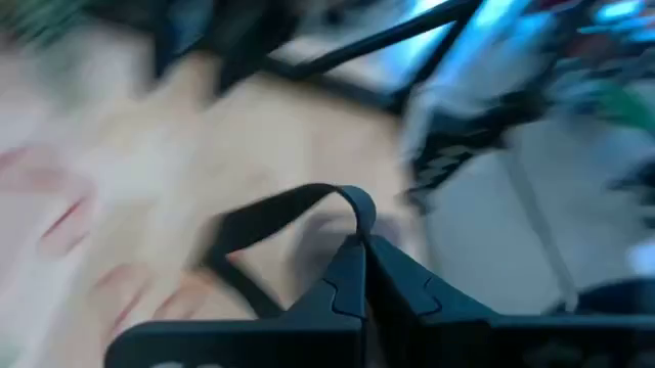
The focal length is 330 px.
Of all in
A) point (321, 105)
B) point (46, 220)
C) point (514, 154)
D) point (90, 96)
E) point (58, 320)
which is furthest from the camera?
point (514, 154)

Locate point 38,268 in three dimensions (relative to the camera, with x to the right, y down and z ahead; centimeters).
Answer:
(-27.3, 7.6, 30.7)

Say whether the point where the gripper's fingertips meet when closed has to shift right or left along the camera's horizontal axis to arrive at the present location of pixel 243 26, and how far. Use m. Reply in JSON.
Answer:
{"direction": "left", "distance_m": 0.064}

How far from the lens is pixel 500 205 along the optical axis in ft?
6.921

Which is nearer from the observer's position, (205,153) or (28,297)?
(28,297)

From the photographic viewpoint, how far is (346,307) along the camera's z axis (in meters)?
0.061

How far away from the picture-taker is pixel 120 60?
491 mm

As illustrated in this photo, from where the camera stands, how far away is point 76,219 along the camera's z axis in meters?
0.344

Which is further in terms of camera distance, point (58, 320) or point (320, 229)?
point (320, 229)

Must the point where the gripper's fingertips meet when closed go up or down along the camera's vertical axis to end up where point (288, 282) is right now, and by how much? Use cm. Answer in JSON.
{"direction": "down", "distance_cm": 9.5}

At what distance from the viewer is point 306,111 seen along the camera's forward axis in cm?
59.3

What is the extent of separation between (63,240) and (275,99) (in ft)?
1.205

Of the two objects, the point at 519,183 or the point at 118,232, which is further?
the point at 519,183

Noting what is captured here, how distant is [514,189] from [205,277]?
238.7 centimetres

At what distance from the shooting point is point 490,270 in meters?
1.732

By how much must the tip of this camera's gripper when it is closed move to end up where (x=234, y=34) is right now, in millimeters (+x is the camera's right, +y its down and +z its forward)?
(-68, -112, 91)

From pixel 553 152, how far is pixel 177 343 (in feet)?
11.374

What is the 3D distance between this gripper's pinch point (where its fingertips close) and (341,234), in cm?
36.0

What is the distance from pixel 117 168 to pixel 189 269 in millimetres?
155

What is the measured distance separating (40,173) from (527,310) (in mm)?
1971

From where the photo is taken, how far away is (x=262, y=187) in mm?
462

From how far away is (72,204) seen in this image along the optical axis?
351 mm

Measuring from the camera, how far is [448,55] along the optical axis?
556 millimetres

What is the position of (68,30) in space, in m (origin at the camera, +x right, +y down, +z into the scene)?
(-0.352, -0.212, 0.441)

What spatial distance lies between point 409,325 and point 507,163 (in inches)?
107.67

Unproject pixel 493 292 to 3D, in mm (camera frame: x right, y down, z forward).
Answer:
(820, 528, 1650)

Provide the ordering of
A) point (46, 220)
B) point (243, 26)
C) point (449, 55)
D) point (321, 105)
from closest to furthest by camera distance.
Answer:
point (243, 26), point (46, 220), point (449, 55), point (321, 105)
